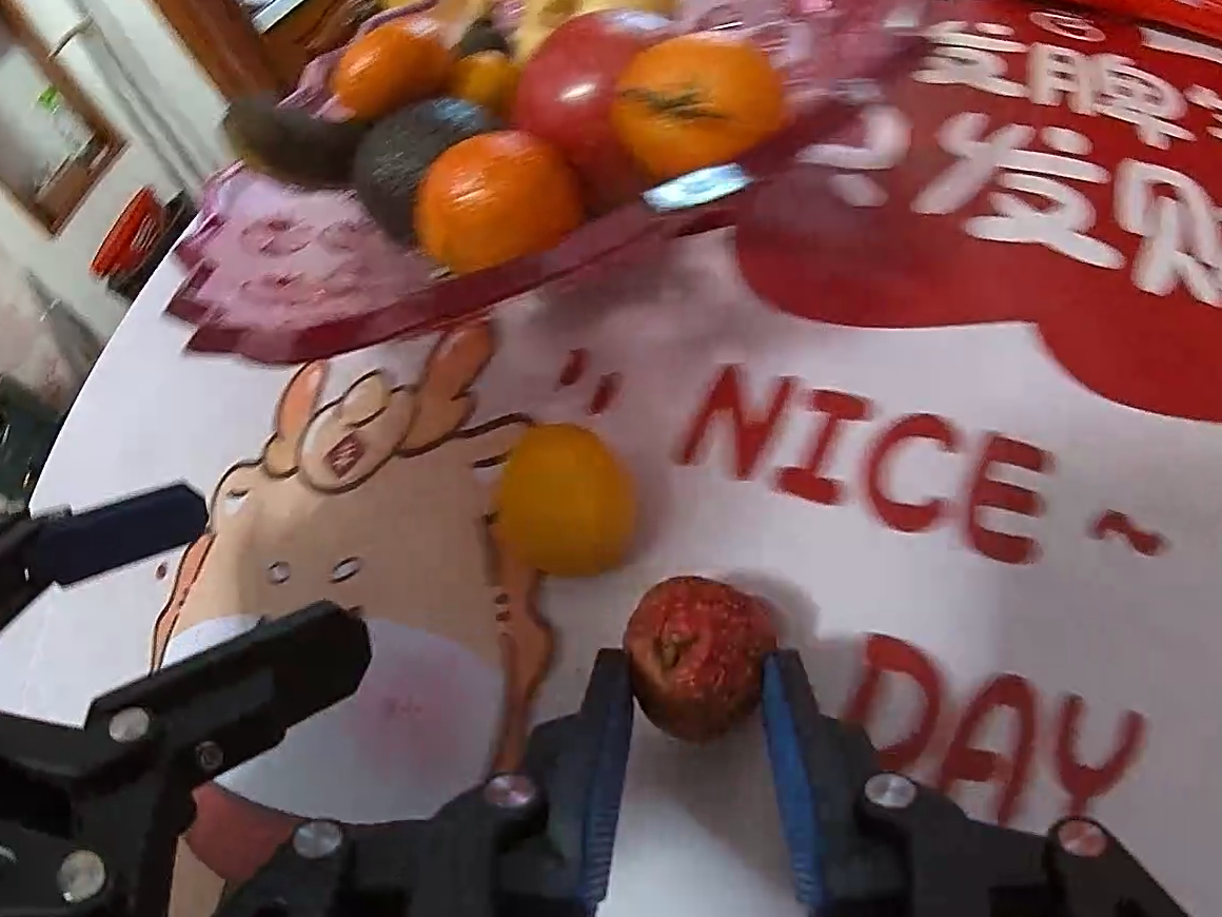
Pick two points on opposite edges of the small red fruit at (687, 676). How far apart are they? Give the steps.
True size ≈ 3.1 cm
Opposite edges: (668, 735), (719, 582)
Apparent size = √((719 - 668)² + (735 - 582)²) = 161 px
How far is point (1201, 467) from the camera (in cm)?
13.0
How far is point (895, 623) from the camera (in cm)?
13.5
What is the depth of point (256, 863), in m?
0.140
